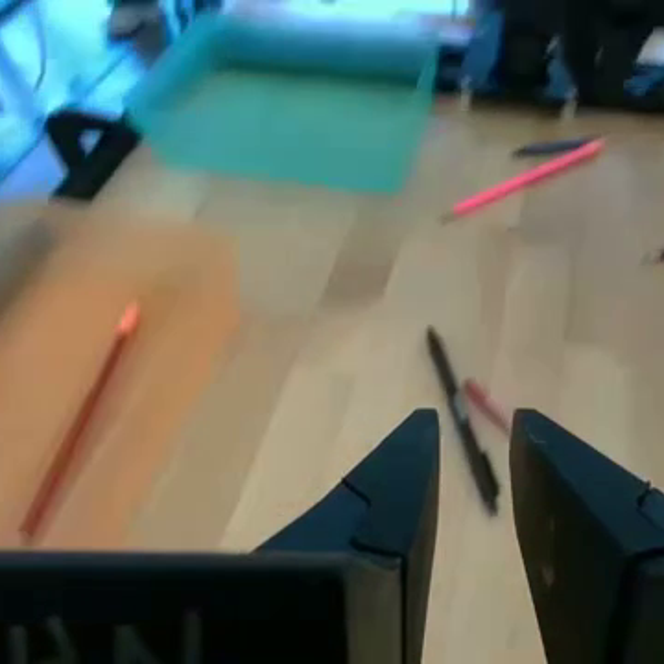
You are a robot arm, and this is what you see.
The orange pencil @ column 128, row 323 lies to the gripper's left.
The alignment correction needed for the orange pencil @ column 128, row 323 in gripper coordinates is 23.2 centimetres left and 8.7 centimetres down.
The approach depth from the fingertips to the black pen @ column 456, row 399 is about 27.0 centimetres.
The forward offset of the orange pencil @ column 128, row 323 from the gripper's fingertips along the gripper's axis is 32.6 centimetres.
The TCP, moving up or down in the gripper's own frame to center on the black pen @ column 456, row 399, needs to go 12.2 centimetres down.
